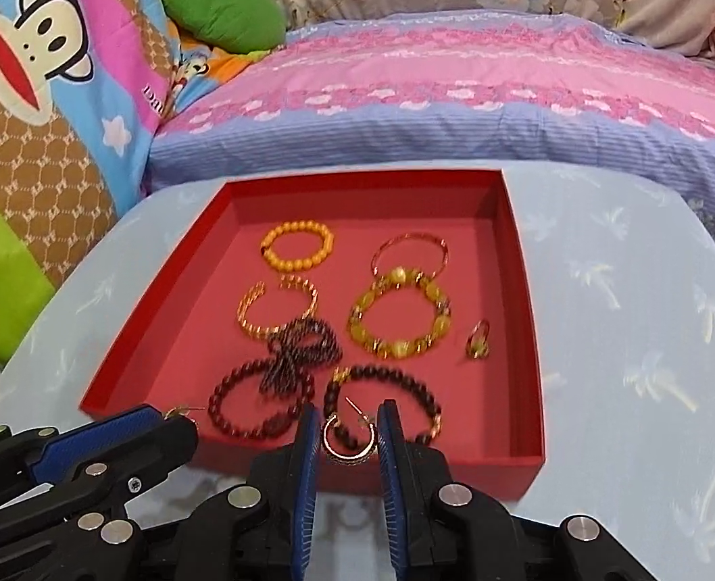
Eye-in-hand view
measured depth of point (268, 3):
875 mm
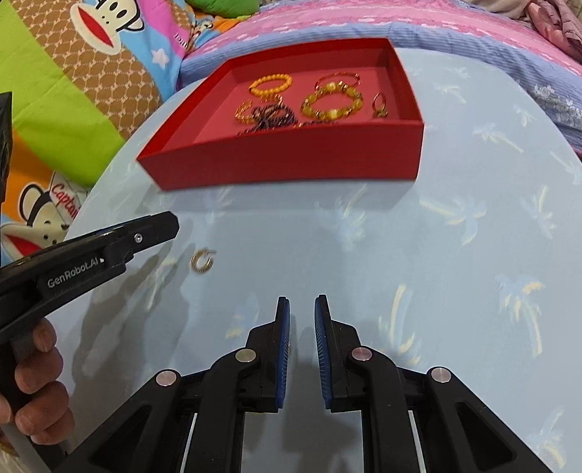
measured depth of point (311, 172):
187 mm
